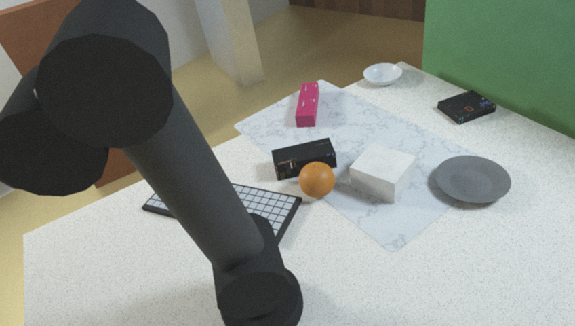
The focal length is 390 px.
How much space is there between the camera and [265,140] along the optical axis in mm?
1060

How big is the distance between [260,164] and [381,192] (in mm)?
318

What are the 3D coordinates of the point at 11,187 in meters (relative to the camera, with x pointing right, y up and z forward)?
(-0.296, -0.027, 0.422)

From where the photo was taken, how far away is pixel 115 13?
35.0 centimetres

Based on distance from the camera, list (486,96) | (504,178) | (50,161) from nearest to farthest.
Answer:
(50,161) < (504,178) < (486,96)

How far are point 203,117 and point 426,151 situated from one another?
2.120 meters

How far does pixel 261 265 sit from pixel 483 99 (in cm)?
77.4

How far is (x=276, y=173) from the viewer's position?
91.3 centimetres

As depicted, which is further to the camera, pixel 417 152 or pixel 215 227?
pixel 417 152

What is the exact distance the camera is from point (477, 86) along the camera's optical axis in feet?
3.866

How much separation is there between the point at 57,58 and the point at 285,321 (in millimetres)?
493

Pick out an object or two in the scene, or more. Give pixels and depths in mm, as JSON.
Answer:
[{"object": "box", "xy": [307, 105], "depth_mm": 1088}]

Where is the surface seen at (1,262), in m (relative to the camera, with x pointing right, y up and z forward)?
(-1.486, -0.517, 2.040)

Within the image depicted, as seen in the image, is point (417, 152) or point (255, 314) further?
point (417, 152)

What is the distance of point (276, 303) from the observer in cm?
58.7

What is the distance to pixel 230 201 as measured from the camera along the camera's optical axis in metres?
0.490

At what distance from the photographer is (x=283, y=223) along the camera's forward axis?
31.90 inches

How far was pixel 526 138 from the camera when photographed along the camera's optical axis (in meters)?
0.905
